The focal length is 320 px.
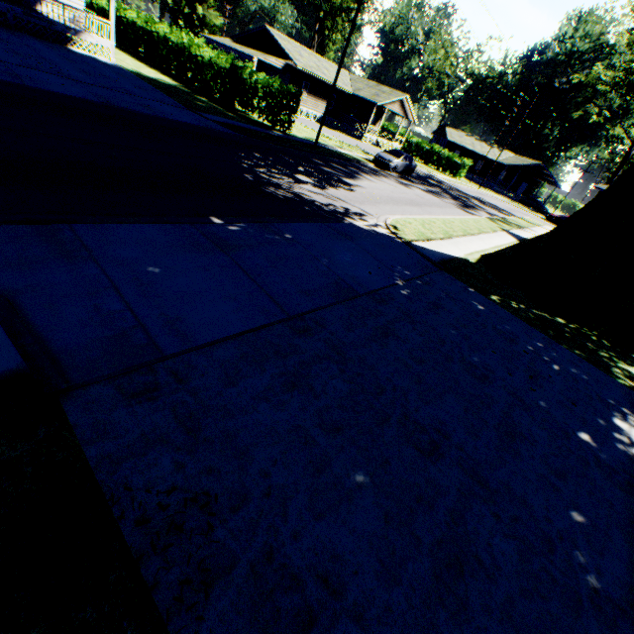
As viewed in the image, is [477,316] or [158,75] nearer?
[477,316]

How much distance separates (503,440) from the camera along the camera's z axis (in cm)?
474

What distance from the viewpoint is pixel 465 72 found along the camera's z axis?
198 feet

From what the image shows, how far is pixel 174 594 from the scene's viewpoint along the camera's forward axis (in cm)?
223

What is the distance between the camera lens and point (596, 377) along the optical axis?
25.4 ft

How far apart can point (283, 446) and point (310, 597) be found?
1273mm

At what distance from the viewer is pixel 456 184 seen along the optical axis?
39.8 meters

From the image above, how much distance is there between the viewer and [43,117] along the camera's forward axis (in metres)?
8.59

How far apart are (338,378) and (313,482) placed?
1.59m

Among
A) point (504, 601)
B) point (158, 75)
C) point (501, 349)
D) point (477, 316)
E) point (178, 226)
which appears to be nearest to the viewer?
point (504, 601)

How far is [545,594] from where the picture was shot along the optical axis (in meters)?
3.13

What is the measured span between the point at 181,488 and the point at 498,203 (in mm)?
46909

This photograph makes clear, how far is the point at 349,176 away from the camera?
17844 millimetres

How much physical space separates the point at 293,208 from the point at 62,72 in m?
13.0

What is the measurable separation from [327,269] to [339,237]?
233 cm

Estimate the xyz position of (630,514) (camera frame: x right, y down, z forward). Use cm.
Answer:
(439, 276, 443)

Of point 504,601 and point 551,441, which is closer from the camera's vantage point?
point 504,601

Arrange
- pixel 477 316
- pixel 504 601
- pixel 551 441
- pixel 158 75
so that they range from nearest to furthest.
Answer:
pixel 504 601 < pixel 551 441 < pixel 477 316 < pixel 158 75

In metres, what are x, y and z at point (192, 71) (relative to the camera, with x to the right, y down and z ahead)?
(-9.85, -19.43, 25.12)

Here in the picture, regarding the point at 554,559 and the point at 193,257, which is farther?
the point at 193,257

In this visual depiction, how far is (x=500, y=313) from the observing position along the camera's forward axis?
8969 millimetres

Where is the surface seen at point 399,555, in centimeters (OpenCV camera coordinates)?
(77, 222, 296)

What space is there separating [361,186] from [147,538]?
56.0 ft
